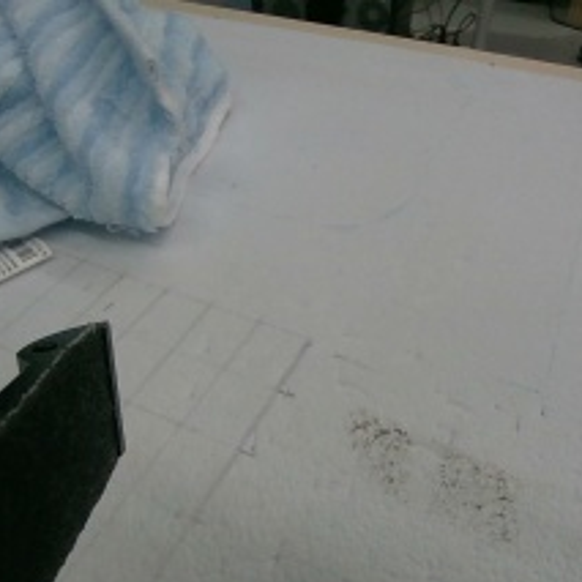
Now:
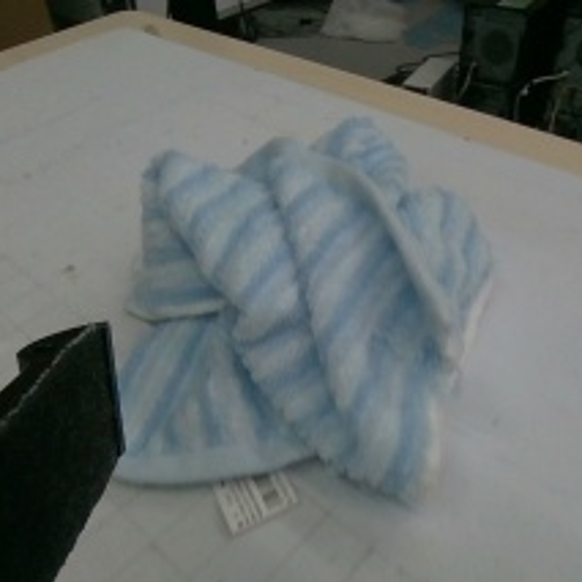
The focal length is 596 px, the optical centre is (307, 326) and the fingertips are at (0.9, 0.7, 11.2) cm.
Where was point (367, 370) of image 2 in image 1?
[93, 117]
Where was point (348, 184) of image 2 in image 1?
out of view
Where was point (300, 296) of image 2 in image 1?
[23, 66]
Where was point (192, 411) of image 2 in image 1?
out of view
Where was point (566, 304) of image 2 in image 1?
[298, 109]
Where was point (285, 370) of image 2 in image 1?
[22, 139]
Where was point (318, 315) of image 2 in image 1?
[41, 78]
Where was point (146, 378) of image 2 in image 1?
out of view
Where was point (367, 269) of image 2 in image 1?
[86, 44]
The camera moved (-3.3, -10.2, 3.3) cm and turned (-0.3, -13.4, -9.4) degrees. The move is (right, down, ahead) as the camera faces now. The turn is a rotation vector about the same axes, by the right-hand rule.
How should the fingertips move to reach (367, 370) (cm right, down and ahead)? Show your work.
Match in image 1: (93, 117)
Lens distortion: small
With the camera's turn undone = (93, 117) rotated by (0.3, 13.4, 9.4) degrees = (275, 104)
Parallax in y = 104 − 370 = -266 px
Pixels from centre = 104 − 326 = -222 px
Depth = (focal length × move down − pixels from centre × move ahead) ÷ parallax = (596 × (-10.2) − (-222) × 3.3) ÷ (-266) = (-6079.2 − (-732.6)) ÷ (-266) = -5346.6 ÷ (-266) = 20.1 cm
Right of the camera = (x − centre x) × depth ÷ focal length = (367 − 307) × 20.1 ÷ 596 = 2.0 cm
Down from the camera = (y − centre y) × depth ÷ focal length = (370 − 326) × 20.1 ÷ 596 = 1.5 cm
From the fingertips = (right, down, depth) − fingertips = (2.0, 1.5, 20.1) − (0.9, 0.7, 11.2) = (1.1, 0.8, 8.9) cm
Is that point where the fingertips would close? no
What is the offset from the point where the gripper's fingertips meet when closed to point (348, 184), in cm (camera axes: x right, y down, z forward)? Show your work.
Match in image 1: out of view, so can't triangulate
Depth by eye ≈ 22.3 cm
Right of the camera = (x − centre x) × depth ÷ focal length = (348 − 307) × 22.3 ÷ 596 = 1.5 cm
Down from the camera = (y − centre y) × depth ÷ focal length = (184 − 326) × 22.3 ÷ 596 = -5.3 cm
From the fingertips = (right, down, depth) − fingertips = (1.5, -5.3, 22.3) − (0.9, 0.7, 11.2) = (0.6, -6.0, 11.1) cm
Is that point where the fingertips would close? no
